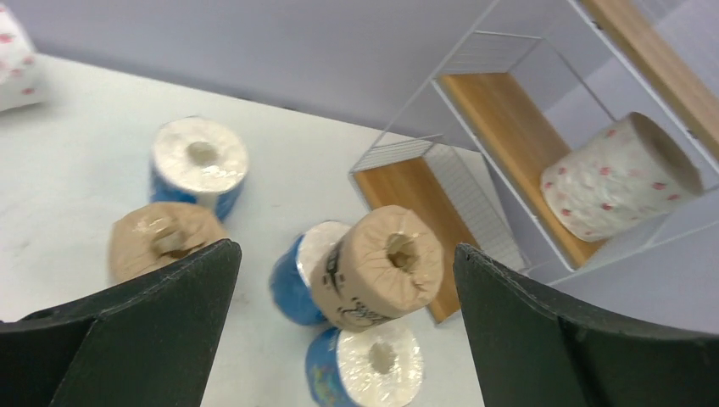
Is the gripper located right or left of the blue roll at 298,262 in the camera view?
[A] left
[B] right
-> [B]
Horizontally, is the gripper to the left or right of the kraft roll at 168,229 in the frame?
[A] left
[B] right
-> [B]
